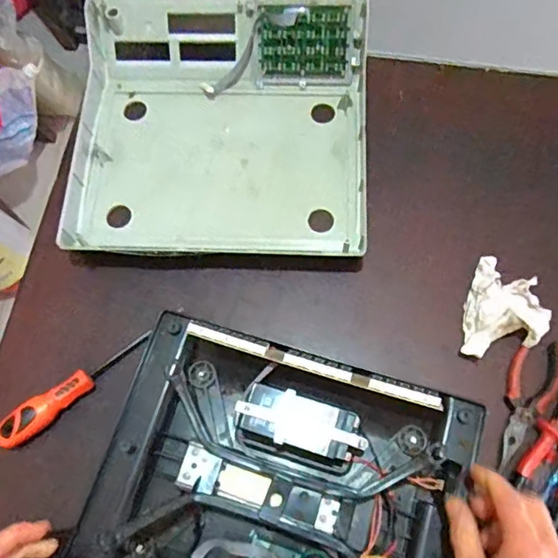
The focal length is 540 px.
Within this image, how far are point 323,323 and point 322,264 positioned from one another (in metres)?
0.07

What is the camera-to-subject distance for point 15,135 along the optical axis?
1.46m

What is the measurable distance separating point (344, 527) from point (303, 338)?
8.43 inches

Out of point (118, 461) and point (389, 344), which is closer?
point (118, 461)

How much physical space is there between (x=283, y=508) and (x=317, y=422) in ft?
0.26

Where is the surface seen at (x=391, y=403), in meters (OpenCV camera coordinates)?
(0.112, 0.123, 0.533)

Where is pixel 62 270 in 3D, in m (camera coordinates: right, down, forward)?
(-0.241, -0.009, 0.603)

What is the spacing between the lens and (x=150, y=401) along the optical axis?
1.732 ft

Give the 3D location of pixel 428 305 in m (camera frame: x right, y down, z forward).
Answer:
(0.166, 0.030, 0.596)

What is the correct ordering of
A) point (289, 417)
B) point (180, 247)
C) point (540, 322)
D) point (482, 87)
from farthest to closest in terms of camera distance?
point (482, 87) → point (180, 247) → point (540, 322) → point (289, 417)

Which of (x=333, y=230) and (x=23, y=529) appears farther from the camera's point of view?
(x=333, y=230)

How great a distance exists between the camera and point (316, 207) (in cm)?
64.1

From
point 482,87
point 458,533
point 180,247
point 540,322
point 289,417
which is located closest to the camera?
point 458,533

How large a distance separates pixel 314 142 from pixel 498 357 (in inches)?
13.08

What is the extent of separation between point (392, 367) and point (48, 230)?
0.41 meters

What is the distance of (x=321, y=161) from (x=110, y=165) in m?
0.26

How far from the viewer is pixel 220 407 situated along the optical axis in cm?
55.5

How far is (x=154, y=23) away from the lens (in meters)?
0.69

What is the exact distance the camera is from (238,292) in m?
0.62

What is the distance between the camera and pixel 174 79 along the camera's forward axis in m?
0.71

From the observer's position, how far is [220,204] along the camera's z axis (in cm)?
64.5

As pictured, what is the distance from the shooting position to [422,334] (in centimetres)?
58.9

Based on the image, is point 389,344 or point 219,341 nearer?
point 219,341
